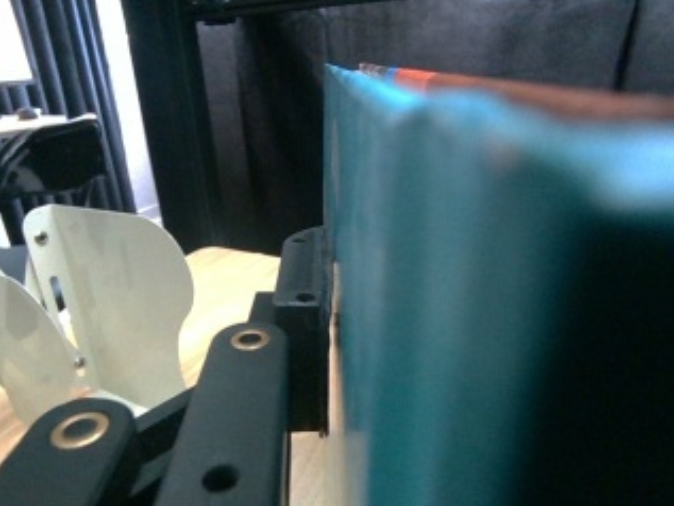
Prompt: Please tell me the depth of the surface at (258, 275) as seen from the camera. A rough figure will do.
Response: 0.6 meters

Prompt: Camera distance of the surface at (92, 94)? A rough figure will do.
Response: 2.1 meters

Prompt: Out of the surface at (213, 217) and the surface at (49, 247), which is closer in?
Response: The surface at (49, 247)

Prompt: Estimate depth: the surface at (88, 111). A rough figure will do.
Response: 2.1 meters

Prompt: What's the depth to the surface at (37, 122)? A rough figure will do.
Response: 1.4 meters

Prompt: In this picture, how far from the camera is the surface at (90, 347)? A rough figure will do.
Response: 0.4 meters

Prompt: Measure the straight-line distance from the surface at (37, 122) to the surface at (258, 275). A rough figure will do.
Response: 1.2 meters

